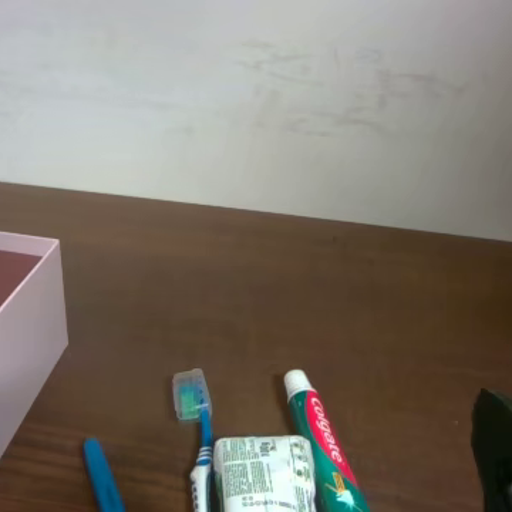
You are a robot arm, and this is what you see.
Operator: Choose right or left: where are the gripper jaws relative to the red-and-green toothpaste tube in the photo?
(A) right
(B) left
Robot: (B) left
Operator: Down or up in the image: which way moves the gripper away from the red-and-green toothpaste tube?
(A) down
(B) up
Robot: (B) up
